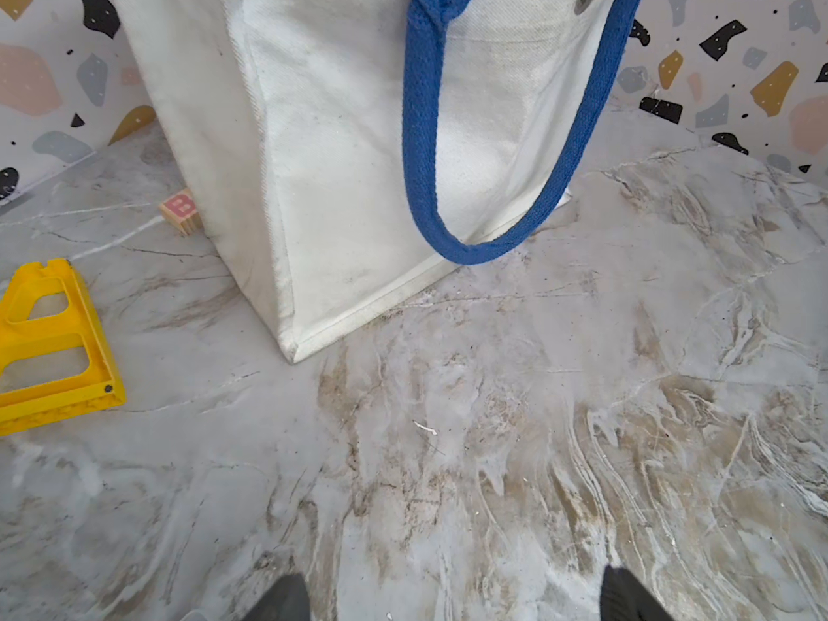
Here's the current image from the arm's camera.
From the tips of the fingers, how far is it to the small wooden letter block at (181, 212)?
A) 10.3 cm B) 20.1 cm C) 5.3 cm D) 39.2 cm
D
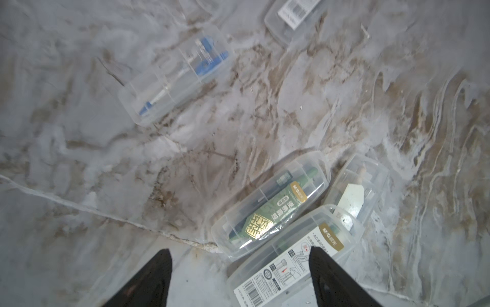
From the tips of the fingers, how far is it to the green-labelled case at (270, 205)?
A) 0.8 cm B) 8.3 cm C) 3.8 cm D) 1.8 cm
B
